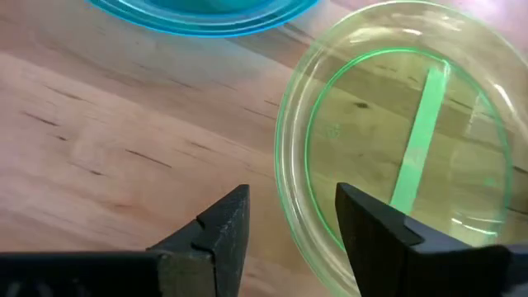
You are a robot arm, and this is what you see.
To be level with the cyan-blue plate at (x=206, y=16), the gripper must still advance four centimetres.
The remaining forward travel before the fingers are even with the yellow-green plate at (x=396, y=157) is three centimetres.
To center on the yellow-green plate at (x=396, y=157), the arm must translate right.
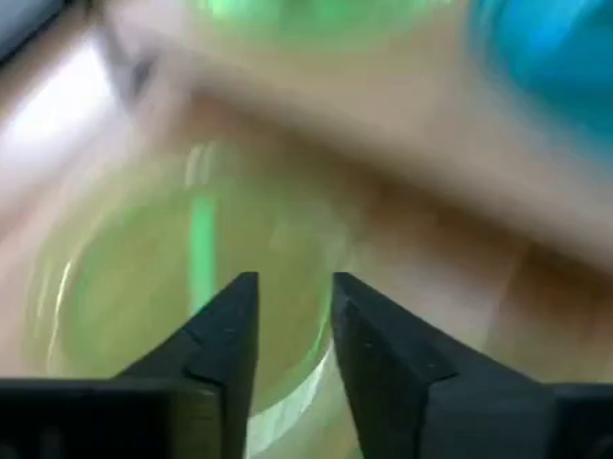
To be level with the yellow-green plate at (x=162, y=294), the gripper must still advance nine centimetres.
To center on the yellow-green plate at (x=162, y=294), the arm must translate left.
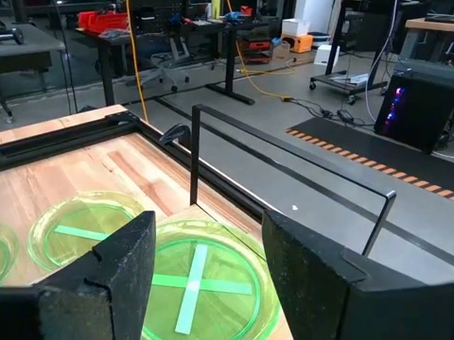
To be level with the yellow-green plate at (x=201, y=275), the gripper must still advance fifteen centimetres.
